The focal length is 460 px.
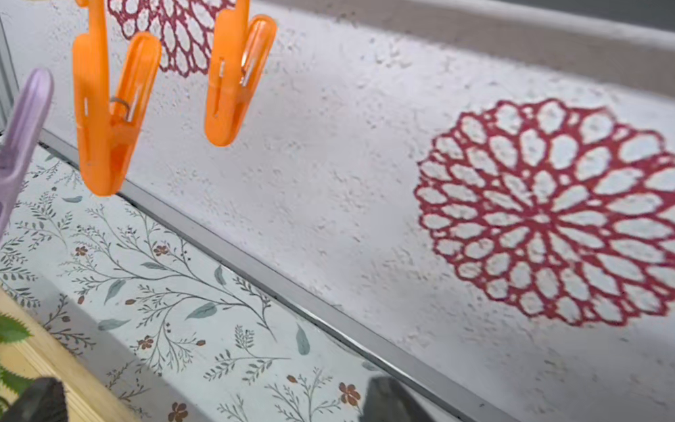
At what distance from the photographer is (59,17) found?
497 millimetres

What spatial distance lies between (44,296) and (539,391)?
0.46 meters

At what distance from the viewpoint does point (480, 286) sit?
427 mm

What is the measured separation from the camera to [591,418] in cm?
44.8

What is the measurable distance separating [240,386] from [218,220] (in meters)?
0.20

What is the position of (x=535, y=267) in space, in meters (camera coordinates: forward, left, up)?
(0.396, -0.138, -0.035)

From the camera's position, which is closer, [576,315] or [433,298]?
[576,315]

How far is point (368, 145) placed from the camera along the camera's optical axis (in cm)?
40.2

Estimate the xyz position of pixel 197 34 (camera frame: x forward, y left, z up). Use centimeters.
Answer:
(41.8, 13.6, 16.3)

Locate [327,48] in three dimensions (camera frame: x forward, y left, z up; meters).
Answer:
(0.370, 0.009, 0.124)

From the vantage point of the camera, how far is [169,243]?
20.14 inches

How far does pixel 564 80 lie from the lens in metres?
0.32

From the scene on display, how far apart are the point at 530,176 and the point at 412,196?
87 millimetres

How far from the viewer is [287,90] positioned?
0.41m

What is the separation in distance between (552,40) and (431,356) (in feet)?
0.96

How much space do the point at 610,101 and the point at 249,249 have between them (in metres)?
0.36

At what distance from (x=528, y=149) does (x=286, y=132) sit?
0.19 m

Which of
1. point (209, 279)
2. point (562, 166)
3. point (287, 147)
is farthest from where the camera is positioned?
point (209, 279)

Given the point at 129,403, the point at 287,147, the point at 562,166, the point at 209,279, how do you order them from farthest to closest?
the point at 209,279 > the point at 287,147 > the point at 129,403 > the point at 562,166

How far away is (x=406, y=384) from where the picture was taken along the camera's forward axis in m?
0.46

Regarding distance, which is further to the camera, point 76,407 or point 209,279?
point 209,279

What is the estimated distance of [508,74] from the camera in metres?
0.33

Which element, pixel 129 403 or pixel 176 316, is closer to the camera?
pixel 129 403
